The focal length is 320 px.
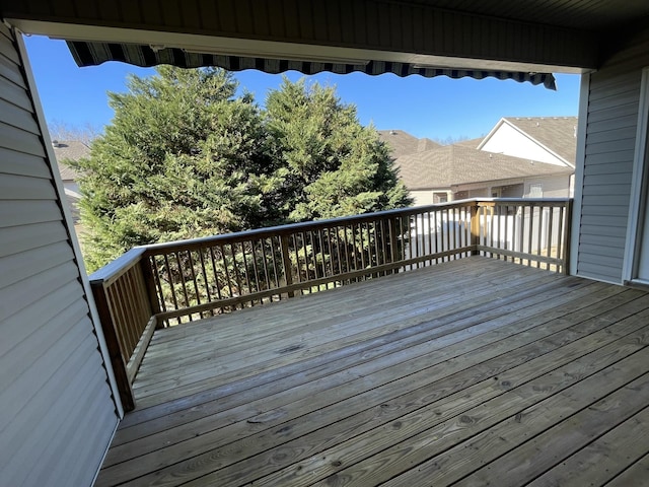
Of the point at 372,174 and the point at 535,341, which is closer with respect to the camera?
the point at 535,341

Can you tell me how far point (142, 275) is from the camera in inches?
121

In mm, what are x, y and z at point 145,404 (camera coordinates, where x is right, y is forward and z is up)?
(-1138, 2010, -1022)

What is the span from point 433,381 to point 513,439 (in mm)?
524

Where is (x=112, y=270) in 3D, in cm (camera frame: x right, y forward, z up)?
(-145, 216, -18)

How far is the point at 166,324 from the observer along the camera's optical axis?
3258mm

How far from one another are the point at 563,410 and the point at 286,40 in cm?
262

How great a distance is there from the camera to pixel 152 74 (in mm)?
7441

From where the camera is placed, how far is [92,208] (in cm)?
710

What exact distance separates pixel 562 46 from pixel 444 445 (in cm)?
348

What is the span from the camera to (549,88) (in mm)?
3568

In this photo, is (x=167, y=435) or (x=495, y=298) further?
(x=495, y=298)

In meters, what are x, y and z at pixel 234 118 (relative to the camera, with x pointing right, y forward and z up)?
(-2.15, 7.55, 2.99)

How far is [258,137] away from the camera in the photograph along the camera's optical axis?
7.95 m

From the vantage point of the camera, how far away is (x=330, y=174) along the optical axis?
8.17m

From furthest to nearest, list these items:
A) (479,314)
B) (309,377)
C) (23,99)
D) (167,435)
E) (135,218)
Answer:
(135,218) → (479,314) → (309,377) → (167,435) → (23,99)

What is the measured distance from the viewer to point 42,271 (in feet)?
4.46

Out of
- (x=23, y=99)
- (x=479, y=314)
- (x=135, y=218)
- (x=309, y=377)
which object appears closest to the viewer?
(x=23, y=99)

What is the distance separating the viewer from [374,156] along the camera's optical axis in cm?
821

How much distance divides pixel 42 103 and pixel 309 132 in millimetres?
6875

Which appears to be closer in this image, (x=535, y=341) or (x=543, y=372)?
(x=543, y=372)

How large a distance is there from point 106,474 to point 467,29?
3.62m

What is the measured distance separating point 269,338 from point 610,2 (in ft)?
12.5
